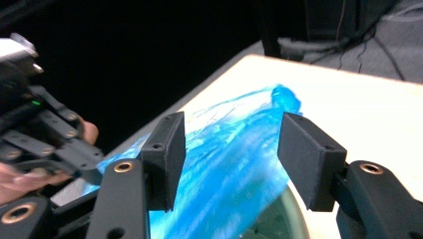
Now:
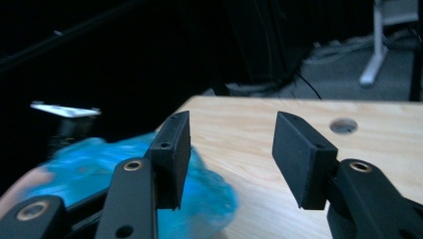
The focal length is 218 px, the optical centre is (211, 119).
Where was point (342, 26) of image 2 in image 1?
out of view
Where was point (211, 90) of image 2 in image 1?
[260, 43]
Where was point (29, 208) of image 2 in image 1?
on the gripper
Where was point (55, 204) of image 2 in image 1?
on the gripper
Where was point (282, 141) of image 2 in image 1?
on the gripper
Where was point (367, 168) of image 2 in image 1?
on the gripper
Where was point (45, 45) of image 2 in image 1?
out of view
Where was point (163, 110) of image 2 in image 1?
[204, 61]
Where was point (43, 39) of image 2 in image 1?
out of view
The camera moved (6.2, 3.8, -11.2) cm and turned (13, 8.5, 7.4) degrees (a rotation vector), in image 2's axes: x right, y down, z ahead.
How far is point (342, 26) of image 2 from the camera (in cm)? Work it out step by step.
In image 1: out of view, so can't triangulate
Depth ≈ 189.7 cm
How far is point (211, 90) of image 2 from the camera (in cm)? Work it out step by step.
In image 1: (260, 43)
Lens distortion: small
Without the rotation = (260, 43) rotated by (-13, -8.5, -7.4) degrees = (219, 93)
Parallax in x = 219 - 211 = 8 px, too small to triangulate
Depth ≈ 184.2 cm
